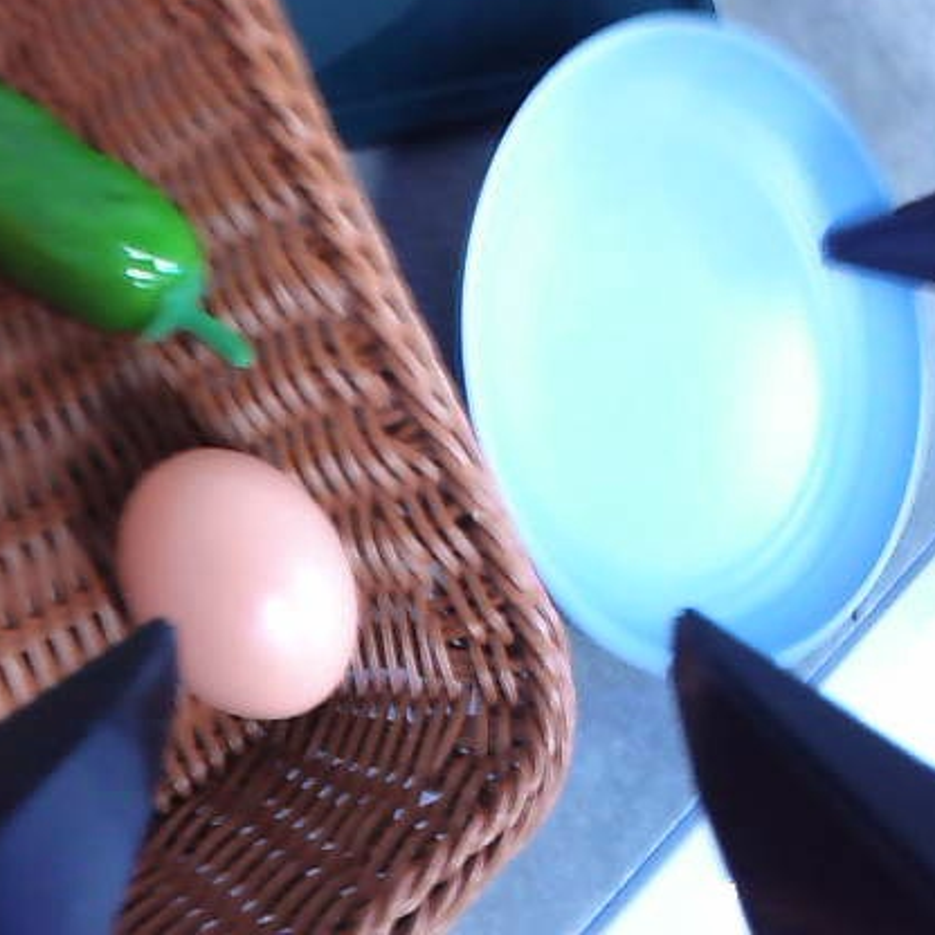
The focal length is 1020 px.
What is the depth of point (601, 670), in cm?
31.4
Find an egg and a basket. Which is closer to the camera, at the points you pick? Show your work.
Egg: pixel (239, 581), depth ≈ 20.3 cm
Basket: pixel (345, 396), depth ≈ 22.7 cm
Compare the depths: 20.3 < 22.7
Closer to the camera: egg
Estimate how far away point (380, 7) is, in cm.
31.3
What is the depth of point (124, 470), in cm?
23.6
